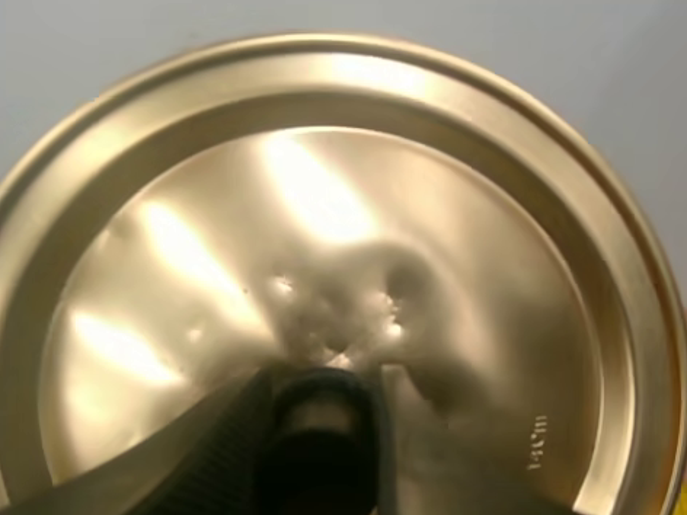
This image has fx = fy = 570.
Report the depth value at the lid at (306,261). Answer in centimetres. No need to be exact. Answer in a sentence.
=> The lid at (306,261) appears at a camera distance of 14 cm.
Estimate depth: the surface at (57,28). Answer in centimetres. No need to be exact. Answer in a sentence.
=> The distance between the lens and the surface at (57,28) is 27 cm.
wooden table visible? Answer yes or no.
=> no
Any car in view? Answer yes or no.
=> no
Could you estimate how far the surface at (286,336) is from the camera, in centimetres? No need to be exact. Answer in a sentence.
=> The z-distance from the camera to the surface at (286,336) is 14 cm.
